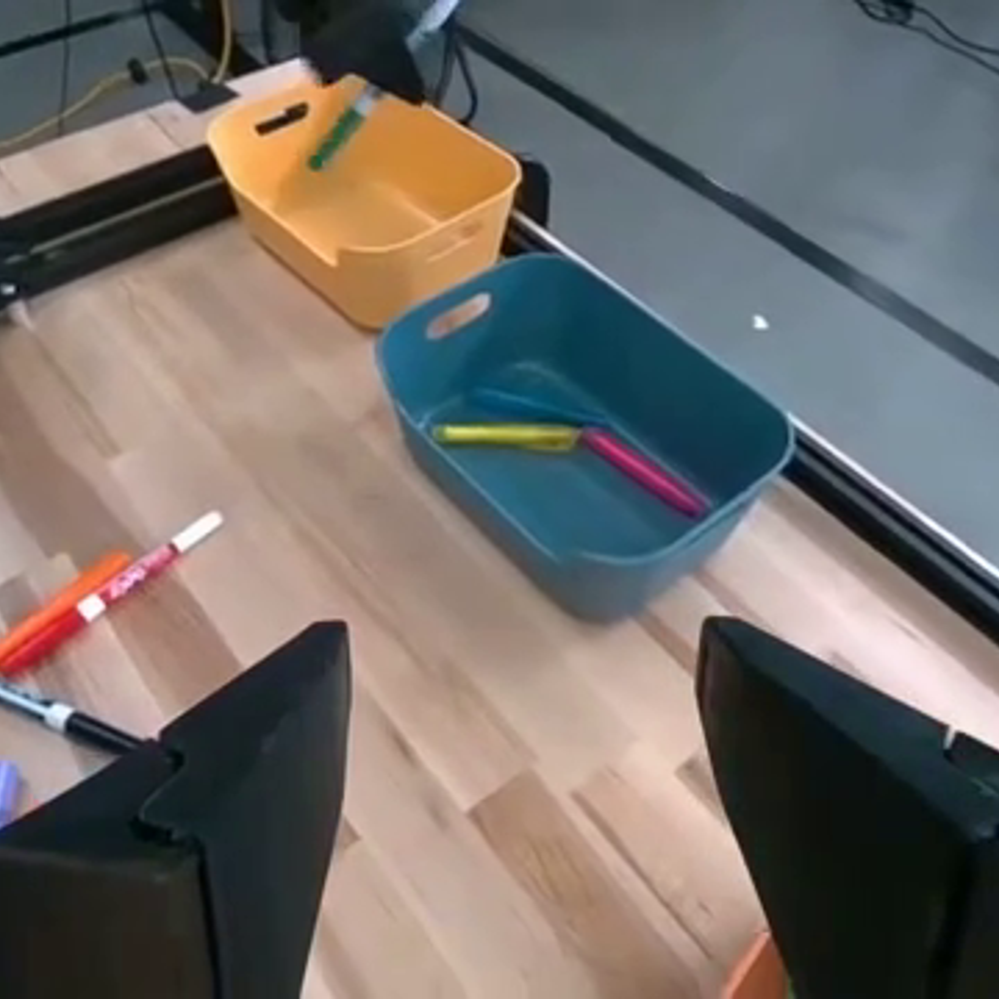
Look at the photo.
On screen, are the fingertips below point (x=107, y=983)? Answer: No
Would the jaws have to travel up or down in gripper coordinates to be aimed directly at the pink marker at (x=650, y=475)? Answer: Down
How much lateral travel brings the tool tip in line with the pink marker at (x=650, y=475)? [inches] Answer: Right by 4.1 inches
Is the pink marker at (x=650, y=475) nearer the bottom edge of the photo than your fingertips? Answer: No
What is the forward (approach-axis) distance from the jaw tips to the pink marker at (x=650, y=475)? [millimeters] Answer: 397 millimeters
